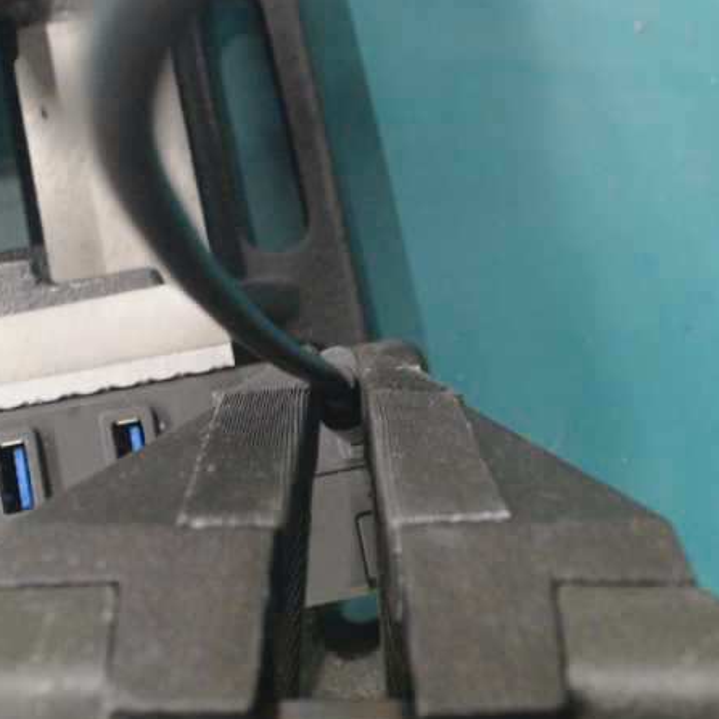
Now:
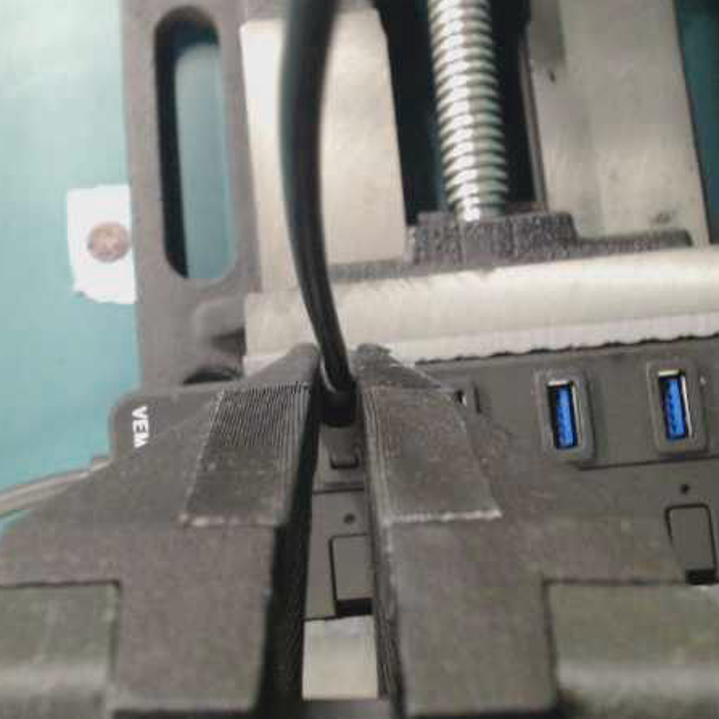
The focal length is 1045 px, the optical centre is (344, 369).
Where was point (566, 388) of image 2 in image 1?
[21, 448]
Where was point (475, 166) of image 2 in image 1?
out of view
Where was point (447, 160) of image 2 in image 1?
out of view
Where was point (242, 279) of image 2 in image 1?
out of view
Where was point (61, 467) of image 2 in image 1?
out of view
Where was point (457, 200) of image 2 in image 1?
out of view
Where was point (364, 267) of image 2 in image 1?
out of view
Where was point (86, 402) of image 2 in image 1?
out of view
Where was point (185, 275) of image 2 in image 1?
out of view
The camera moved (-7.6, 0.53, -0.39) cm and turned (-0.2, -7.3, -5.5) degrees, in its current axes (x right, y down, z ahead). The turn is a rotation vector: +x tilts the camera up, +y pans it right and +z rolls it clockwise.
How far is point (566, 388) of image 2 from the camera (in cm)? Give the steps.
Same point in image 1: (21, 448)
Lens distortion: small
With the camera's turn undone = (21, 448) rotated by (0.2, 7.3, 5.5) degrees = (156, 418)
Shift in x = 156 - 566 = -410 px
Pixels from centre = 156 - 344 = -188 px
Depth = (focal length × move right - pixels from centre × move ahead) / shift = (1045 × (-7.6) - (-188) × (-0.39)) / (-410) = (-7942 - 73.32) / (-410) = -8015.32 / (-410) = 19.5 cm
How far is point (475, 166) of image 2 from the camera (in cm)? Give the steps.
Same point in image 1: out of view, so can't triangulate
Depth ≈ 21.5 cm
